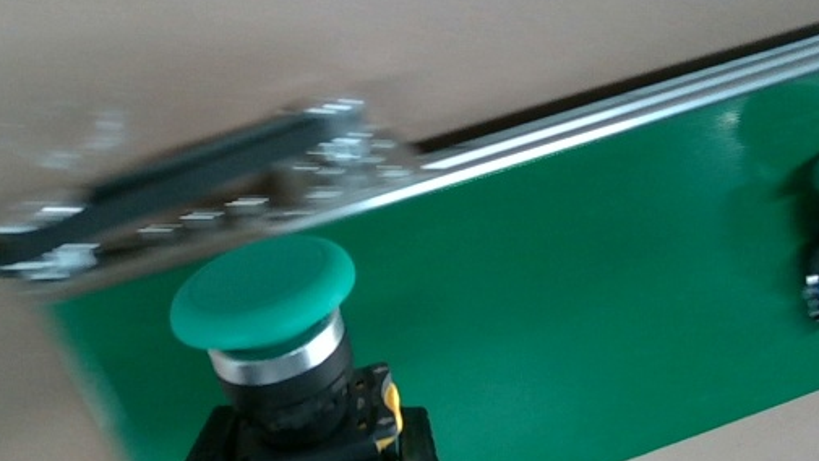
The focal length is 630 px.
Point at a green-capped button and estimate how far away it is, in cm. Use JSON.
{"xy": [266, 289], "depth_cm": 12.6}
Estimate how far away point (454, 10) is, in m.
0.258
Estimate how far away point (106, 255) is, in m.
0.199
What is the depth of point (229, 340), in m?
0.117
